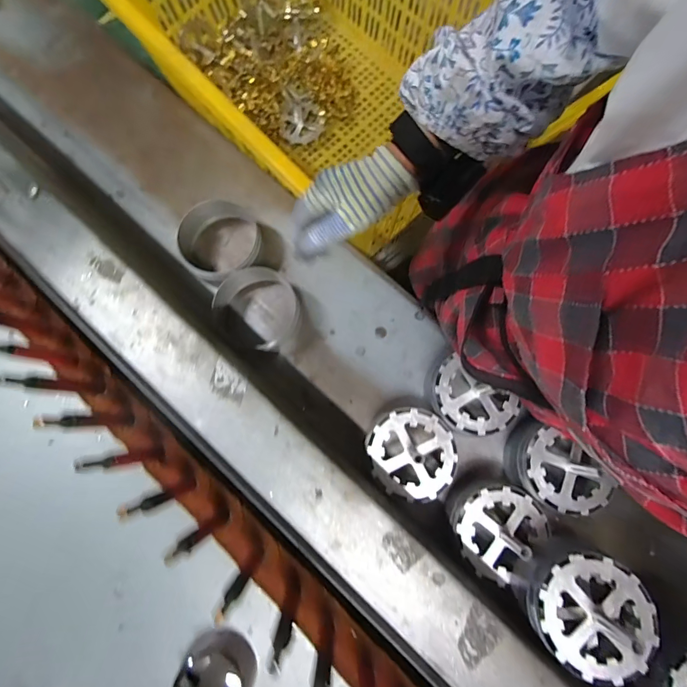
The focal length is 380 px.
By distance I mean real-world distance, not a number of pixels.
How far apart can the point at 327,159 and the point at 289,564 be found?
0.936 meters

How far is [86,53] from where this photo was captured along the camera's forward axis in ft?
2.503

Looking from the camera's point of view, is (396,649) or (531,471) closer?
(396,649)

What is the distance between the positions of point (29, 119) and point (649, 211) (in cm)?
104.2

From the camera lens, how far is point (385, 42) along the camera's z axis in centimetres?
102.0

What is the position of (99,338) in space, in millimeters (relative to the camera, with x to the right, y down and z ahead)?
(-306, -7, 469)

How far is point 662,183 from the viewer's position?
0.166m

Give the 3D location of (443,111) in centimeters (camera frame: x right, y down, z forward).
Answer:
(8.5, -19.8, 32.2)

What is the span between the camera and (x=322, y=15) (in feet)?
3.517

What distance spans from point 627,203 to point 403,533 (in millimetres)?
386

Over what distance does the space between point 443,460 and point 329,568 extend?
0.217m

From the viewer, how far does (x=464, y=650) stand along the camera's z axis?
412 millimetres

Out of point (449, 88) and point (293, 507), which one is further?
point (293, 507)

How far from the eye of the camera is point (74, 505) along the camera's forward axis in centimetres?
48.2

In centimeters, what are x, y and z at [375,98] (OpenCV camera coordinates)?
(8.5, -66.2, 101.8)

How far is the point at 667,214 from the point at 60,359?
0.528 metres

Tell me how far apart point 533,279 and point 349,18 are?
3.882 ft

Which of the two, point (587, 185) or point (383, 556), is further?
point (383, 556)

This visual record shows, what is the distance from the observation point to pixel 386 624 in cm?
41.4

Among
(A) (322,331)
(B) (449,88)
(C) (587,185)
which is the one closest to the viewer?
(C) (587,185)

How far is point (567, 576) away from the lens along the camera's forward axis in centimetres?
45.2

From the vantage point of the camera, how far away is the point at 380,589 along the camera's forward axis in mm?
425

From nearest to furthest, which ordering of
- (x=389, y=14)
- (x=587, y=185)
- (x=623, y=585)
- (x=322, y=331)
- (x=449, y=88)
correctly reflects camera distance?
(x=587, y=185), (x=449, y=88), (x=623, y=585), (x=322, y=331), (x=389, y=14)
